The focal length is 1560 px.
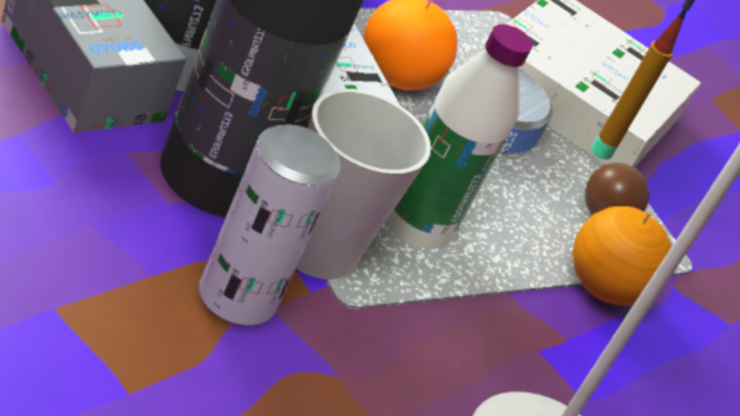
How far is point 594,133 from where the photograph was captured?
1286mm

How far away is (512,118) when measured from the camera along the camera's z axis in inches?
41.97

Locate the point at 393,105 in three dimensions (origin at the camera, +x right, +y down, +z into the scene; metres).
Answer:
(0.016, -0.069, 1.051)

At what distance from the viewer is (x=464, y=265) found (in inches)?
44.60

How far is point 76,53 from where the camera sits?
1.072 meters

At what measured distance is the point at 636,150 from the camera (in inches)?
50.13

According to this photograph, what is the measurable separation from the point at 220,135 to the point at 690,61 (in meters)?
0.612

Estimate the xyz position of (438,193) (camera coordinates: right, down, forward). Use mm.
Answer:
(48, -10, 1098)

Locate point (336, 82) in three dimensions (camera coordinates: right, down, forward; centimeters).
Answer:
(-2.4, -8.9, 111.0)

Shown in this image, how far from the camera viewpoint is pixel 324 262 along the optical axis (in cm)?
105.6

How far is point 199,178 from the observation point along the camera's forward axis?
1.062 metres

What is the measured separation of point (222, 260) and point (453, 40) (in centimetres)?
34.5

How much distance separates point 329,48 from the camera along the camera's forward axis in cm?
100.1

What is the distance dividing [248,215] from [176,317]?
0.092m

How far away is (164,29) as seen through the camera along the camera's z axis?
113.4cm
